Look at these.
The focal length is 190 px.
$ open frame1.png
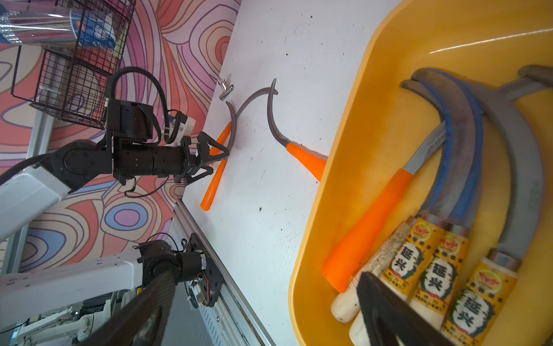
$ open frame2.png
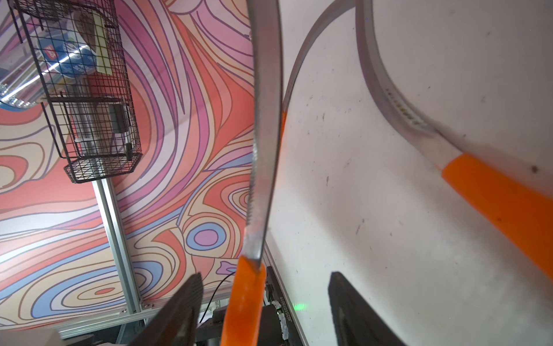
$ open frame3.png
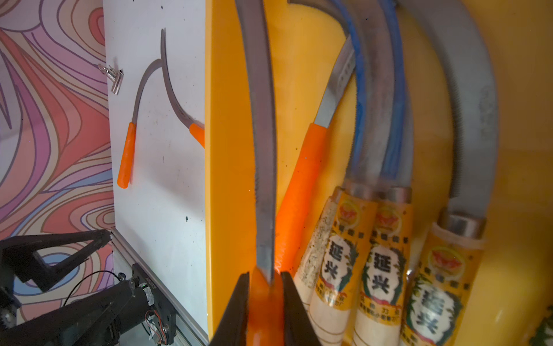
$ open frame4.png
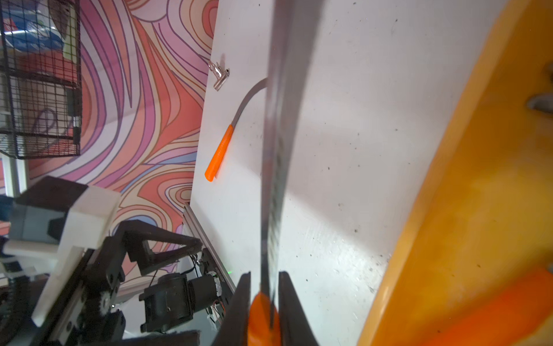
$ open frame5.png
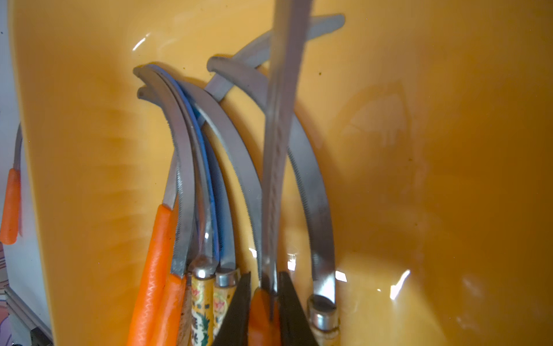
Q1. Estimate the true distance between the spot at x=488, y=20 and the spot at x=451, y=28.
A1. 1.1 cm

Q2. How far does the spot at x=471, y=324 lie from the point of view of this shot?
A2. 9.3 cm

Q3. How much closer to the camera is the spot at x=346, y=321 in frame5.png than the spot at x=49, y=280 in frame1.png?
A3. 17.6 cm

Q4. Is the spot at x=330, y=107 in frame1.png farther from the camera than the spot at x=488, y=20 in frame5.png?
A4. yes

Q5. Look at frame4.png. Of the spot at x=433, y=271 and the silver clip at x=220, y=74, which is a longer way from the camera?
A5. the silver clip at x=220, y=74

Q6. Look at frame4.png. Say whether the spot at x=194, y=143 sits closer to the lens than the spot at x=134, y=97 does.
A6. no

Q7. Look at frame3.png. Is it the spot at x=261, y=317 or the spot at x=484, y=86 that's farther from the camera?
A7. the spot at x=484, y=86

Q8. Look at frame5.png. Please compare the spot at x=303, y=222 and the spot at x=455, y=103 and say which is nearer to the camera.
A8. the spot at x=455, y=103

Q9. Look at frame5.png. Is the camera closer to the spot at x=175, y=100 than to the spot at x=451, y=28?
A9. no

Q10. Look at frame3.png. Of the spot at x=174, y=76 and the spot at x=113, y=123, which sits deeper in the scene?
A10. the spot at x=113, y=123

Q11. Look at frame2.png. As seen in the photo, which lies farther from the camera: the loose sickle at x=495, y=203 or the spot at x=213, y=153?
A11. the spot at x=213, y=153

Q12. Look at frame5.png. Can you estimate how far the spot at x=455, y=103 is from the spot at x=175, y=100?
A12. 16.0 cm

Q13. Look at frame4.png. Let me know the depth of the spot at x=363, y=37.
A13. 21.7 cm

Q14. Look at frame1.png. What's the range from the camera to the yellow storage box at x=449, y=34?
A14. 21.2 cm

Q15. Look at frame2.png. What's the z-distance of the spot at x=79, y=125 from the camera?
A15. 37.5 cm

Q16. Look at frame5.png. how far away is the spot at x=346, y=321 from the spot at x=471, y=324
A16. 5.6 cm

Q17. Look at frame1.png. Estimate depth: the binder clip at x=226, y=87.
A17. 58.2 cm

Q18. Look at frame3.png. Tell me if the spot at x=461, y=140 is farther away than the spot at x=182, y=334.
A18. no

